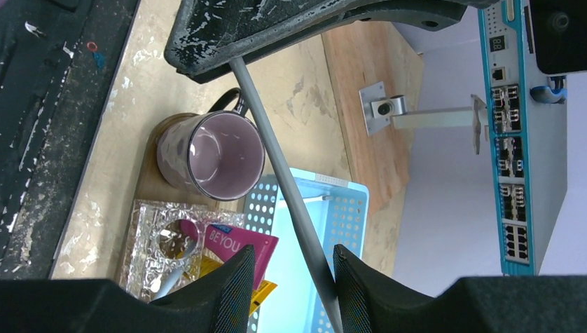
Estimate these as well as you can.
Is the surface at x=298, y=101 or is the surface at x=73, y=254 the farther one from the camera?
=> Between the surface at x=298, y=101 and the surface at x=73, y=254, the one lying at greater depth is the surface at x=298, y=101.
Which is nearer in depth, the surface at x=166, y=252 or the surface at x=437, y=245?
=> From the camera's viewpoint, the closer of the surface at x=166, y=252 and the surface at x=437, y=245 is the surface at x=166, y=252.
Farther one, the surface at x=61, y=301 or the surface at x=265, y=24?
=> Measured from the camera, the farther of the surface at x=61, y=301 and the surface at x=265, y=24 is the surface at x=265, y=24.
